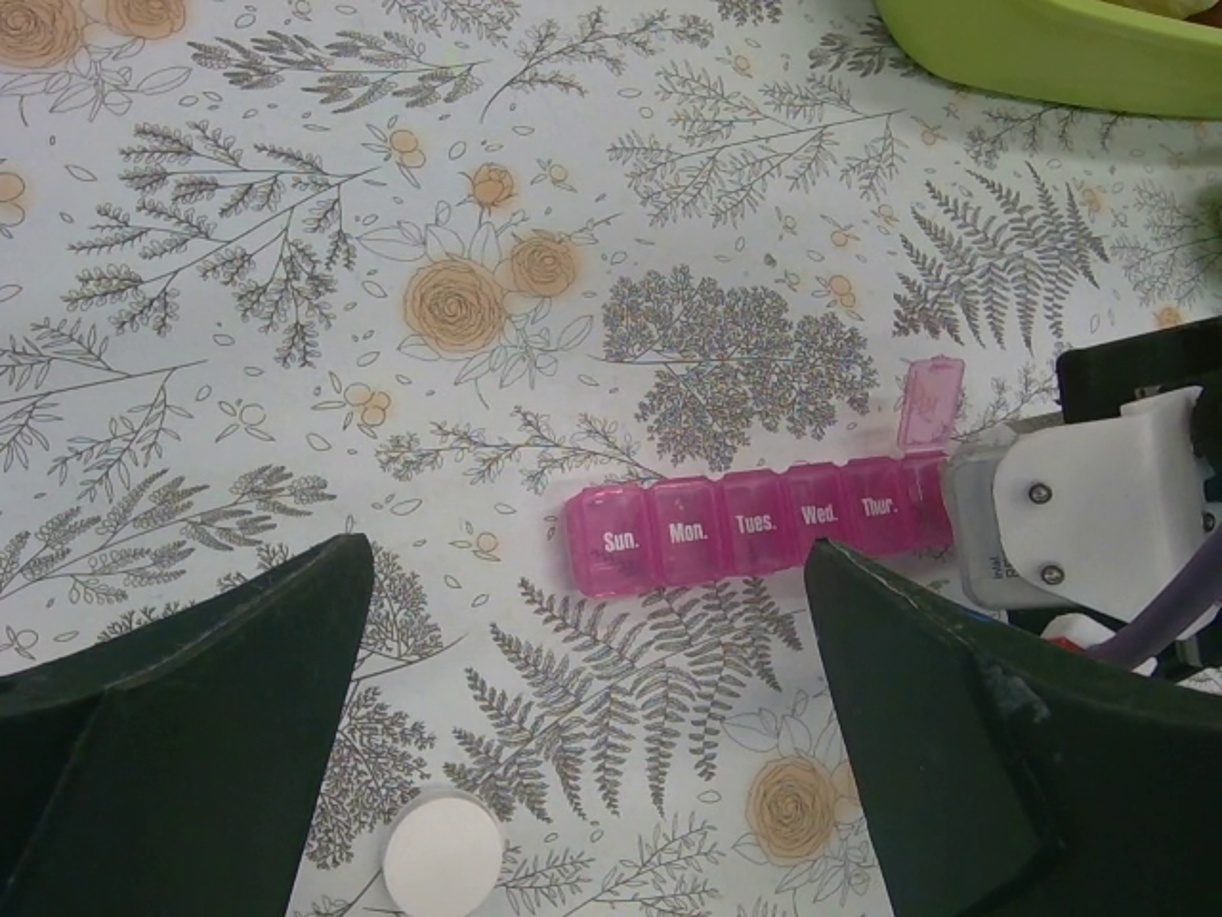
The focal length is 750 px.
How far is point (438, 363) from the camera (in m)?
0.29
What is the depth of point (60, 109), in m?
0.26
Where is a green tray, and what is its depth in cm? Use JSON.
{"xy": [1075, 52], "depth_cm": 34.7}
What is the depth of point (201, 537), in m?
0.25
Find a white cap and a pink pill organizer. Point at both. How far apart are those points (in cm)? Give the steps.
White cap: pixel (443, 851), depth ~ 24.5 cm
Pink pill organizer: pixel (749, 524), depth ~ 28.5 cm
Difference across the image ~ 15.0 cm
Depth difference = 28.5 - 24.5 = 4.0 cm
Straight-line distance = sqrt(difference across the image**2 + depth difference**2) = sqrt(15.0**2 + 4.0**2) = 15.5 cm
